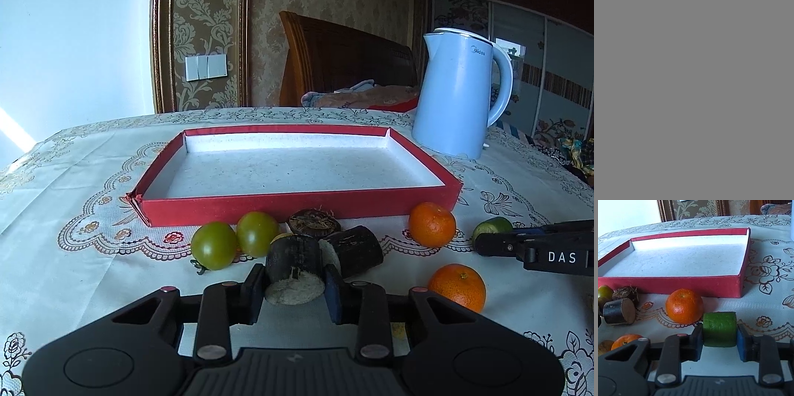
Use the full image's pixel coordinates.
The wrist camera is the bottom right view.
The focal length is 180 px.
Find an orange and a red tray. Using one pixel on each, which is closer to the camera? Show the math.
Orange: at (684, 305), depth ≈ 18.6 cm
Red tray: at (666, 285), depth ≈ 23.5 cm
Compare the depths: 18.6 < 23.5
Closer: orange
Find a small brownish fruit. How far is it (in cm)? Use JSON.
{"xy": [604, 347], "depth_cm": 15.6}
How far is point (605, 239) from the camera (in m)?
0.66
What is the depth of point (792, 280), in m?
0.24
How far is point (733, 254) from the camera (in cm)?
33.0
